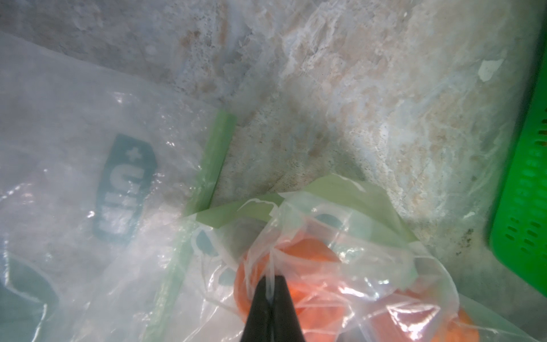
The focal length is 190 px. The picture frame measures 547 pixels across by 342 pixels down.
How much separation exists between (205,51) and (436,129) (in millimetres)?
172

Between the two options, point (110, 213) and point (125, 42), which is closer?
point (125, 42)

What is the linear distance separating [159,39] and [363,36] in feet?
0.400

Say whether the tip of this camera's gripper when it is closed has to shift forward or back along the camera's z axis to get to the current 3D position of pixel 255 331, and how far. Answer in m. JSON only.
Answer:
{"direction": "back", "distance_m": 0.033}

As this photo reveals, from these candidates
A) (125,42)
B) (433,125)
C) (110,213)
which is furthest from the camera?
(433,125)

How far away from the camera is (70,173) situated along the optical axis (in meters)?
0.115

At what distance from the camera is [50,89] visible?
0.339ft

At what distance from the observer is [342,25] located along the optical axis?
0.118 meters

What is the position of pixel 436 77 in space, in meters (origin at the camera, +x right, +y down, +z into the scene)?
(0.118, -0.064, 0.136)

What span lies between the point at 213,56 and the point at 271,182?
0.267 ft

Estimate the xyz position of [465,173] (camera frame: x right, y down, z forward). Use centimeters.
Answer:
(16.4, -0.1, 16.1)

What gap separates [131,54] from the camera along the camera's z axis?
0.105 m

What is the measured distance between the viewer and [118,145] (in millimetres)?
115

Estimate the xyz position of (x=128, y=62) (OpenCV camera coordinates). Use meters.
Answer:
(-0.078, -0.058, 0.106)

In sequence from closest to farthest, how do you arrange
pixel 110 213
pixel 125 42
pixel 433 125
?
pixel 125 42 < pixel 110 213 < pixel 433 125

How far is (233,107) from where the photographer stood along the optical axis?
0.393 feet

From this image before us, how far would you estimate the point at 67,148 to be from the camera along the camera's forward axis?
111 mm

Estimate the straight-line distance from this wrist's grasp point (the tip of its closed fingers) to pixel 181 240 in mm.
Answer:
75

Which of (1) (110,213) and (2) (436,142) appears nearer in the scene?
(1) (110,213)

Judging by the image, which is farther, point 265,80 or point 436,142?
point 436,142

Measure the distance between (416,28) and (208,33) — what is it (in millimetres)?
132

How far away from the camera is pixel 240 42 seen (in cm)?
11.2

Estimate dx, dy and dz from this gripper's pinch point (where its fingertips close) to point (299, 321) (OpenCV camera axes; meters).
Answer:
(0.015, 0.019, 0.002)

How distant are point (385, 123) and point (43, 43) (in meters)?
0.205

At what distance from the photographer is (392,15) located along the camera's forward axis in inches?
4.76

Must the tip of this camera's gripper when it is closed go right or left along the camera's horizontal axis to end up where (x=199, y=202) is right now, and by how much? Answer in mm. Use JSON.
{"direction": "left", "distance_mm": 48}

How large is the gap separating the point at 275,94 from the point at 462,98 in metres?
0.142
